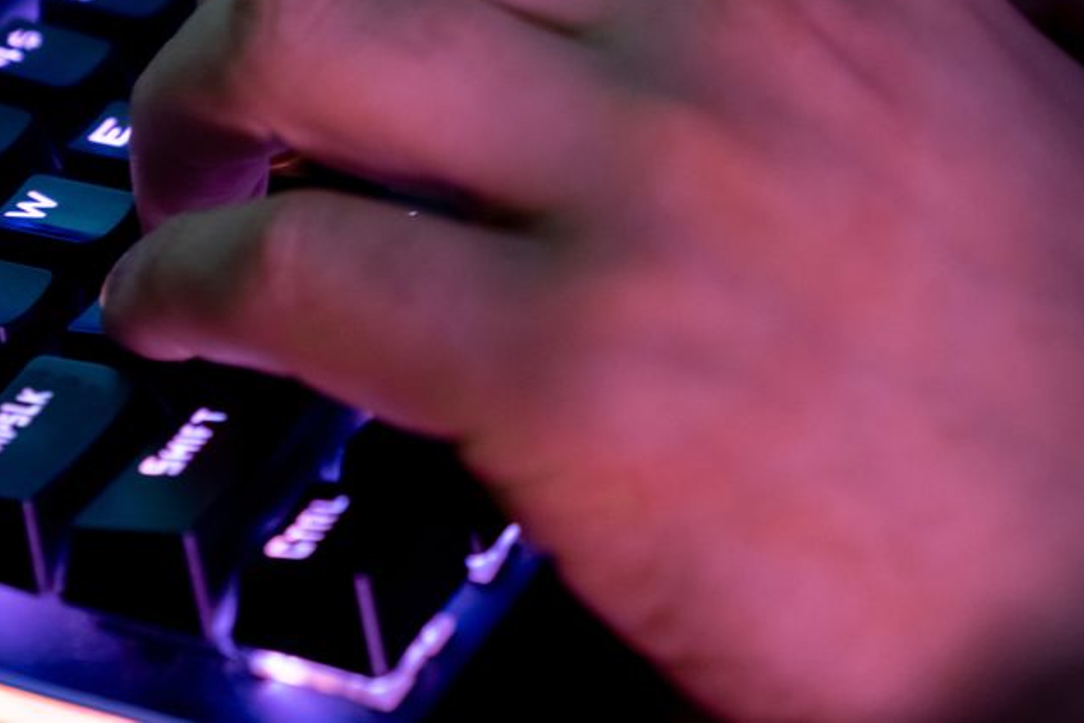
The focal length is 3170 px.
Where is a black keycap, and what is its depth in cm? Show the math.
Pixel: (186, 509)
Opposite edges: (100, 608), (292, 387)
Span in the image = sqrt((292 - 100)**2 + (608 - 387)**2) = 293 px
Actual span ~ 3.1 cm
Distance from the camera = focal length * actual span / span in the image = 3170 * 3.1 / 293 = 33.5 cm
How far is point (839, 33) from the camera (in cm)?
34.9
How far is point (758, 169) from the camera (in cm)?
33.6
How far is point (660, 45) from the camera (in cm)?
34.1
